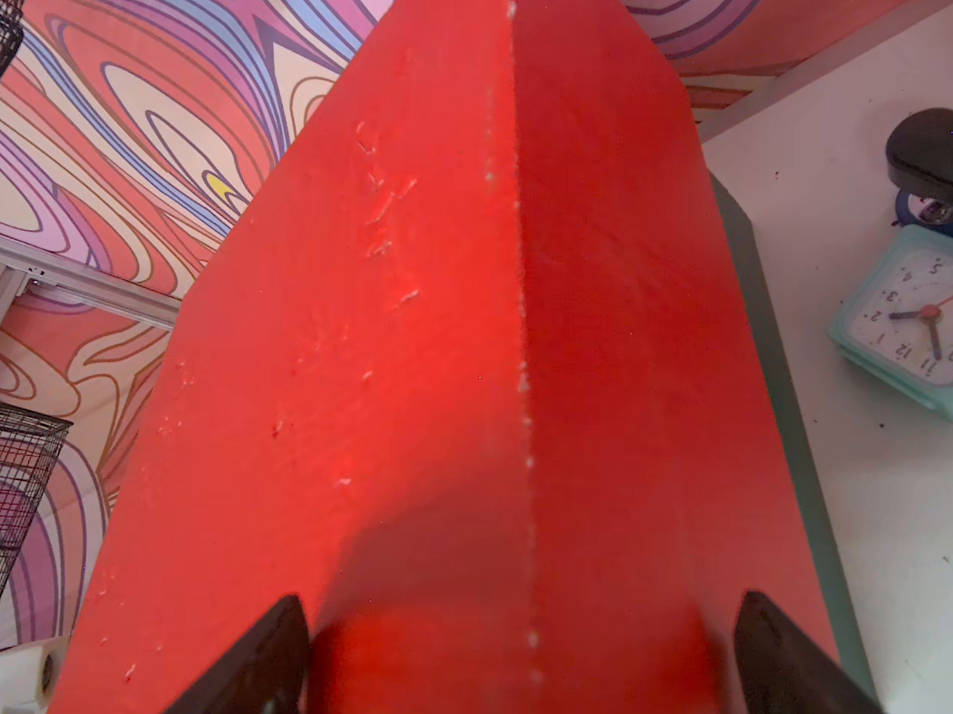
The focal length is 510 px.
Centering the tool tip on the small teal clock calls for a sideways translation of 176 mm to the right.
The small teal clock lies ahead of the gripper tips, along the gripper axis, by 135 mm.
